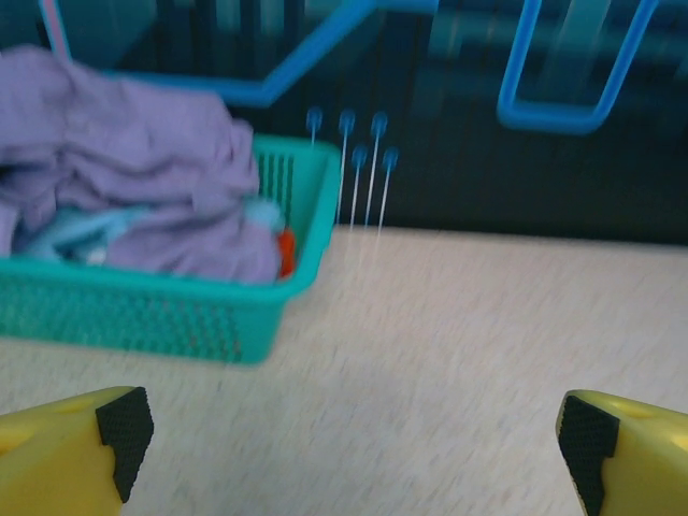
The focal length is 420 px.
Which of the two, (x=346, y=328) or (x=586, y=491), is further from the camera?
(x=346, y=328)

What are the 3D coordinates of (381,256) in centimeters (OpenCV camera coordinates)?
(4.2, -0.1, 47.1)

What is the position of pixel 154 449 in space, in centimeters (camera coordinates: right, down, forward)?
(-12.1, 12.3, 26.4)

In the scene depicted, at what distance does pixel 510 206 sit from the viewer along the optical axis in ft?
1.744

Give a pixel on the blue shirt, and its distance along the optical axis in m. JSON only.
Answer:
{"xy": [75, 231], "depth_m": 0.323}

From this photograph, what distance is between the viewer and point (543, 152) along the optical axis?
49.4 cm

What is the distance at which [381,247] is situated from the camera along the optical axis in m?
0.486

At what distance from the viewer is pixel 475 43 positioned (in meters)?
0.431

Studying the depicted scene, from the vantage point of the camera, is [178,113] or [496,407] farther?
[178,113]

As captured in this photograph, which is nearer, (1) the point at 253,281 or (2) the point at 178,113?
(1) the point at 253,281

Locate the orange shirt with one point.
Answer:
(286,253)

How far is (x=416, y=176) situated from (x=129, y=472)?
1.523 ft

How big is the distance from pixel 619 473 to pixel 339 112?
17.47 inches

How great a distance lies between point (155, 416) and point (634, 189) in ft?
1.910

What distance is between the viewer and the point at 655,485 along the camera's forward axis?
2.54 inches

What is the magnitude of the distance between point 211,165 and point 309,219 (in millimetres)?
117

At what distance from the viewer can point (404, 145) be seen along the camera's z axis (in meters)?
0.487

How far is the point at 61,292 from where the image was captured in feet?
0.853

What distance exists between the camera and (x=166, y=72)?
17.37 inches
